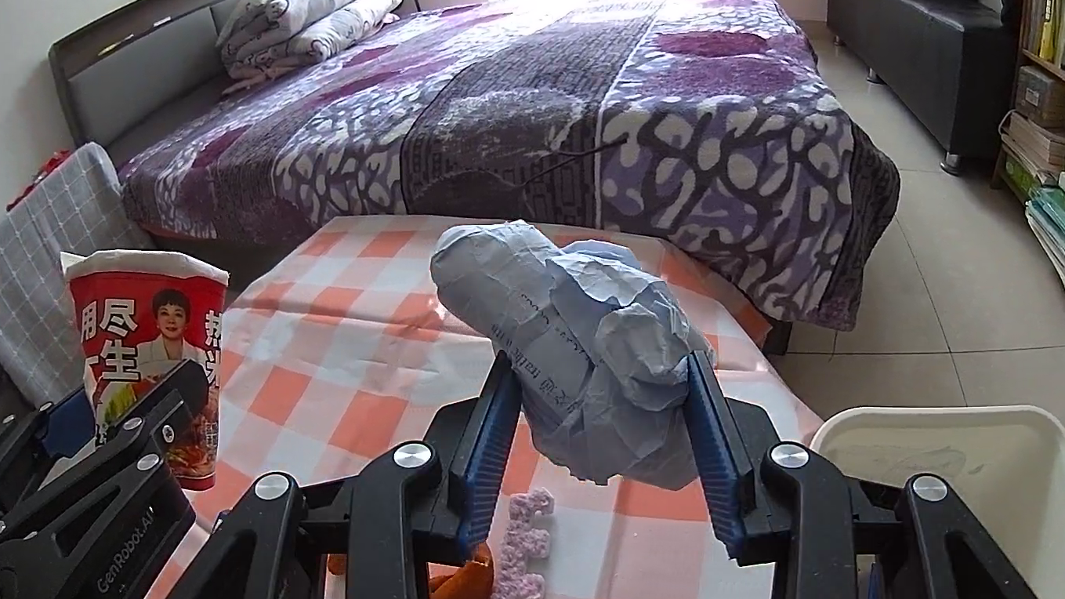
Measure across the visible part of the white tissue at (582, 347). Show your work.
Real size ≈ 4.1 cm
Edge pixels: (523, 386), (669, 291)
Size in the image = √((669 − 523)² + (386 − 291)²) = 174 px
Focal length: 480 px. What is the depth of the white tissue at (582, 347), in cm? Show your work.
Depth = focal length × real size ÷ size in the image = 480 × 4.1 ÷ 174 = 11.3 cm
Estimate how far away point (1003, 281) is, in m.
0.67
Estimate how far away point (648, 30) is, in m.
0.82
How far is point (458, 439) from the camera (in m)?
0.08
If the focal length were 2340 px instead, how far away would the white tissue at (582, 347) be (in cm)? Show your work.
Depth = focal length × real size ÷ size in the image = 2340 × 4.1 ÷ 174 = 55.1 cm
